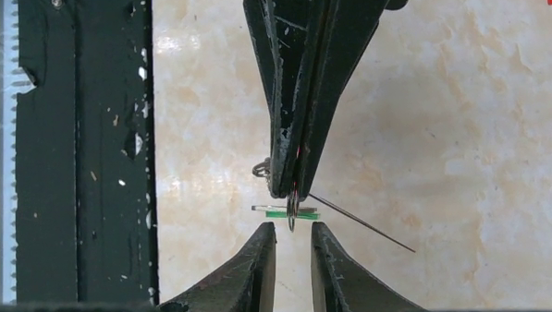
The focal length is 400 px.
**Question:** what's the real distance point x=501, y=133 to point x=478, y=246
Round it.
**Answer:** 9 cm.

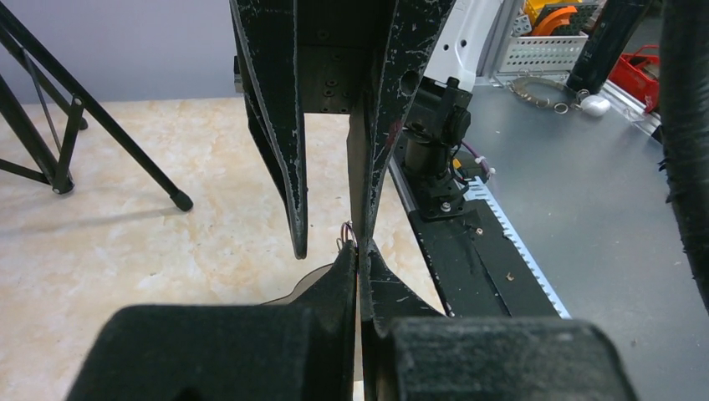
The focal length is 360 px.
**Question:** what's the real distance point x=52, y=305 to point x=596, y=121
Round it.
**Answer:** 87 cm.

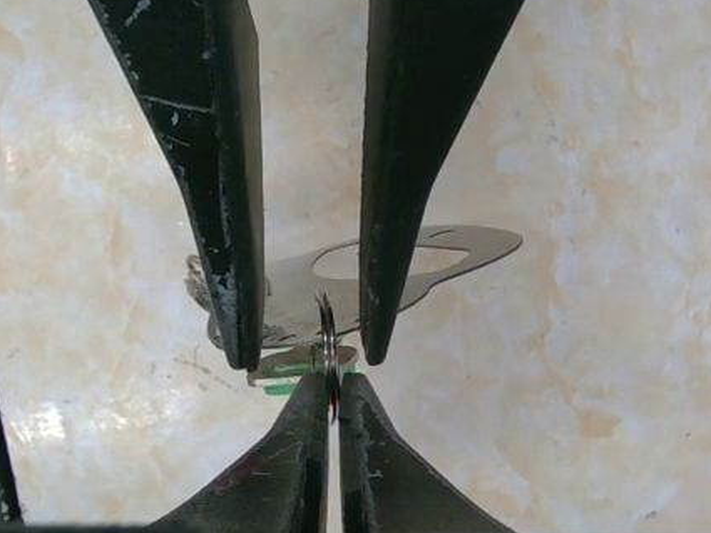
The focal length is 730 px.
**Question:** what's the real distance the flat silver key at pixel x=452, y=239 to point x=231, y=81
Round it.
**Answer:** 24 cm.

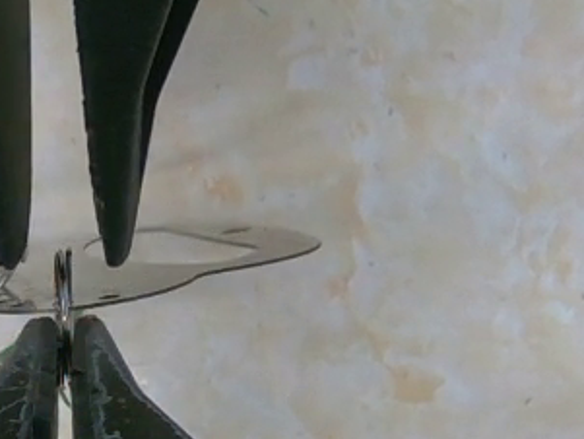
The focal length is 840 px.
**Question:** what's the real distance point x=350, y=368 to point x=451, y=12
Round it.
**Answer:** 15 cm.

